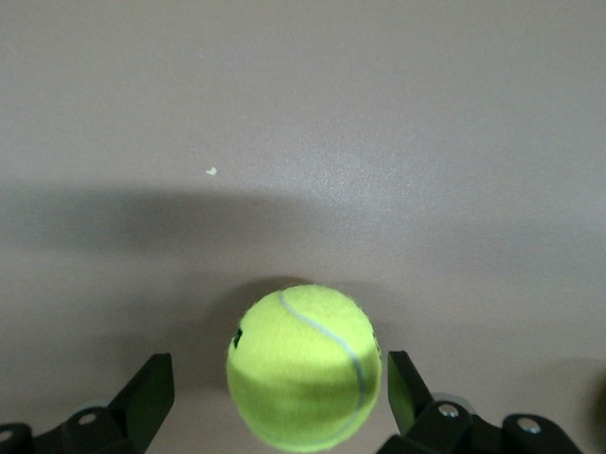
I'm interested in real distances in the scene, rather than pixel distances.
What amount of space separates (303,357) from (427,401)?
0.141 feet

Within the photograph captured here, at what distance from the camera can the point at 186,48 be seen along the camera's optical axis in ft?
0.576

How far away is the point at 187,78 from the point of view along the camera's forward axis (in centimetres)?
17.7

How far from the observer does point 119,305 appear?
180mm

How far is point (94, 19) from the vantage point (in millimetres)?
171

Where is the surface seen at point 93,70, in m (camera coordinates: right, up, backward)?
(-0.101, 0.075, -0.172)

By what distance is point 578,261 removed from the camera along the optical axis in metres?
0.203

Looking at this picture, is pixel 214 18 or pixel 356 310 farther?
pixel 214 18

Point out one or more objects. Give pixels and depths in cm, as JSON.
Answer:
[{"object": "ball", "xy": [305, 366], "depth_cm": 13.0}]

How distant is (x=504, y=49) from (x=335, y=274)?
0.485ft

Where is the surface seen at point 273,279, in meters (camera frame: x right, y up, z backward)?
(-0.016, -0.026, -0.188)

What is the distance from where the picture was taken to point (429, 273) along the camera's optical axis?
19.5 centimetres

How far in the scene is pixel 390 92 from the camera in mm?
187

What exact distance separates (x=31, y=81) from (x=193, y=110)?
0.075 metres

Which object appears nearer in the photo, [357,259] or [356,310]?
[356,310]

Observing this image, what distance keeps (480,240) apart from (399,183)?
55mm

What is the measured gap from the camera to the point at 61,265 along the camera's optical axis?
17.6 cm
